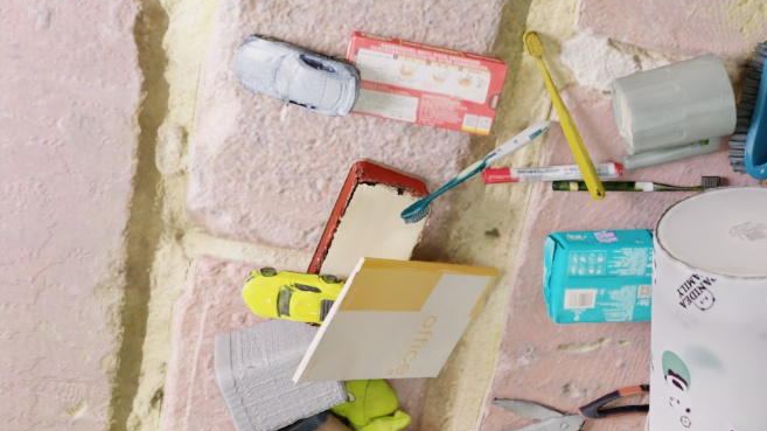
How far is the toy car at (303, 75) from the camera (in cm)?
99.1
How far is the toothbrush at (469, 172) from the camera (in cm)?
104.3
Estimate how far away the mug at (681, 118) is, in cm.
107.2
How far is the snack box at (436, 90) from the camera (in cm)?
103.2
